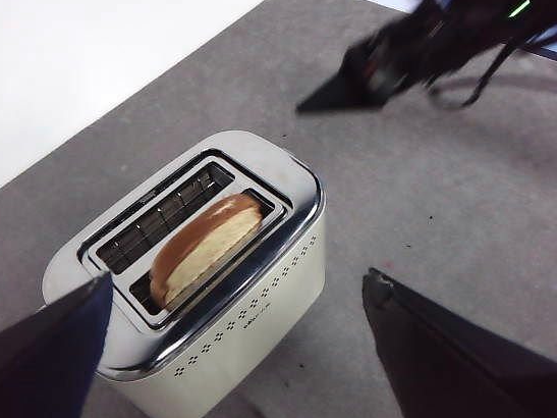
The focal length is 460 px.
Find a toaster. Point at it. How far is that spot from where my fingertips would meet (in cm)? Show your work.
Where the fingertips would meet: at (238, 285), depth ≈ 13.3 cm
Toaster: at (241, 325), depth ≈ 39.8 cm
Ahead = object depth − fingertip depth = 39.8 − 13.3 = 26.5 cm
Right of the fingertips ≈ 0.3 cm
Down from the fingertips ≈ 8.8 cm
Distance = √(ahead² + right² + down²) = √(26.5² + 0.3² + 8.8²) = 27.9 cm
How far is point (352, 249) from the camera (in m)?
0.576
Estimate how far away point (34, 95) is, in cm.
70.2
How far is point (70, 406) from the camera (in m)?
0.104
